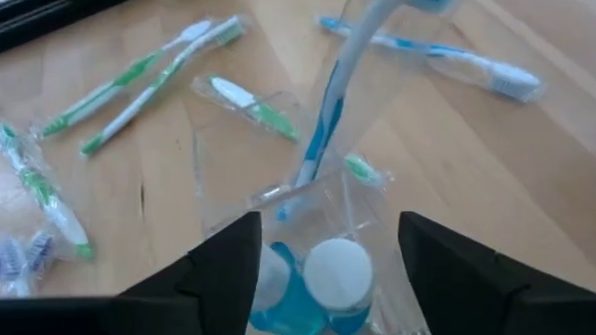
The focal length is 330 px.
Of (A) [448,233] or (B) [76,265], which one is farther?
(B) [76,265]

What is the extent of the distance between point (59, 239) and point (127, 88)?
148 mm

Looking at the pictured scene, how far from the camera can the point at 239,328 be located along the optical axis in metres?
0.082

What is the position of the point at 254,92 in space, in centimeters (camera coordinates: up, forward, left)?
(6.4, 28.4, 3.7)

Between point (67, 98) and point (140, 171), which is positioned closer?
point (140, 171)

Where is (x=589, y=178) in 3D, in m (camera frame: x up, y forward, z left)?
(-0.006, 0.195, -0.177)

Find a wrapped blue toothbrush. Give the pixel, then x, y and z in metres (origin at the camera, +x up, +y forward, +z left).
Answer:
(329, 111), at (0.020, 0.118, -0.011)

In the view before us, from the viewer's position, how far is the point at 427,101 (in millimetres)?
245

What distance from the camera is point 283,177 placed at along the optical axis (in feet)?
0.781

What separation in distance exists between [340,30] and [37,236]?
0.290 metres

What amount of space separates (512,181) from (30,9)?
53.8cm

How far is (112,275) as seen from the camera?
227mm

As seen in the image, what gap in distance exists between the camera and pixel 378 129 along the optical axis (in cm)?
24.1

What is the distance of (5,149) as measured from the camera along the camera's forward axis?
302mm

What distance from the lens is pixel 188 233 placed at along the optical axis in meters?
0.231

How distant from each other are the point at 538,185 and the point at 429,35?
150mm

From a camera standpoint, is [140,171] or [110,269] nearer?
[110,269]

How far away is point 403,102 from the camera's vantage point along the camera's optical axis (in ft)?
0.817
